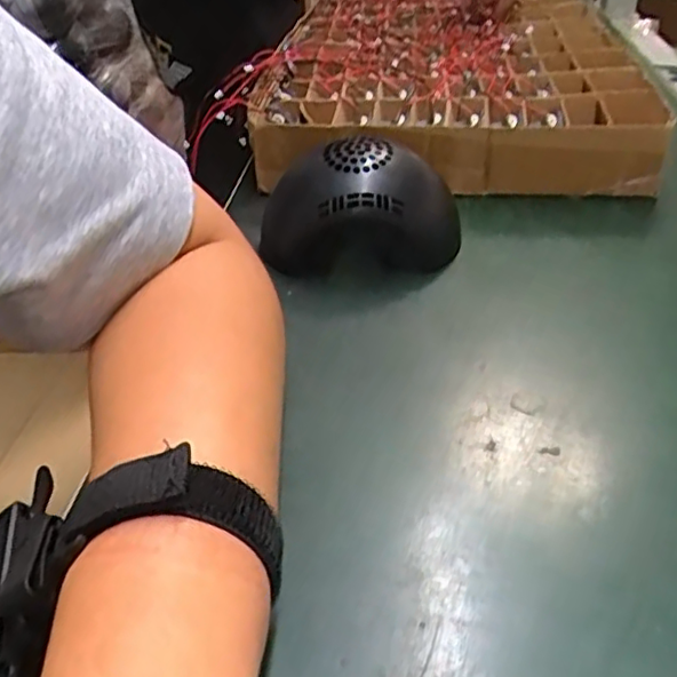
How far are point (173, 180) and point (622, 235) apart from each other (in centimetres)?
32.2

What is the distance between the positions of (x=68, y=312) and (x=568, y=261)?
31.2cm

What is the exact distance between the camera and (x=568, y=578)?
0.876 ft

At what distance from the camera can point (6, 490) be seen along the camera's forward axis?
56.86 inches

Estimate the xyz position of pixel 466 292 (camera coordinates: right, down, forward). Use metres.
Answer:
(0.077, -0.028, 0.422)

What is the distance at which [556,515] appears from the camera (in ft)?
0.944

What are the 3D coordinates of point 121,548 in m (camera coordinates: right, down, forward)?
(-0.063, 0.061, 0.207)

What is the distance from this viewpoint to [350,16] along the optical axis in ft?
2.508

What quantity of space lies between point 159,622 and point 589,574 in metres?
0.164

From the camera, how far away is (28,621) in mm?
218

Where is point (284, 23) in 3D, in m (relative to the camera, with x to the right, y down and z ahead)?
(-0.057, -0.329, 0.723)

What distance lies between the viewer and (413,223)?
17.03 inches

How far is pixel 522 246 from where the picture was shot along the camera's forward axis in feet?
1.530

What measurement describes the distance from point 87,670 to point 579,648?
16.3 cm

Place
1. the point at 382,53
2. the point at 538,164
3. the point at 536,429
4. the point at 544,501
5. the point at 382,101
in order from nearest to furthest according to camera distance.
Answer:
the point at 544,501 → the point at 536,429 → the point at 538,164 → the point at 382,101 → the point at 382,53

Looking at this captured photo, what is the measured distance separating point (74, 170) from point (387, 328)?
0.205 m

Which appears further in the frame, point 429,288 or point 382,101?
point 382,101

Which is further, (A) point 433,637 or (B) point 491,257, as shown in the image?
(B) point 491,257

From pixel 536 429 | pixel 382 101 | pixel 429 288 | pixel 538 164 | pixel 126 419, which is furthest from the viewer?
pixel 382 101

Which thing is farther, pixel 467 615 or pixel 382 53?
pixel 382 53

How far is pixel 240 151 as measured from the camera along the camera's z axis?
0.671m

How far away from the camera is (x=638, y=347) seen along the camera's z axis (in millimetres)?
399

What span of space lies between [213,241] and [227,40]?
523mm
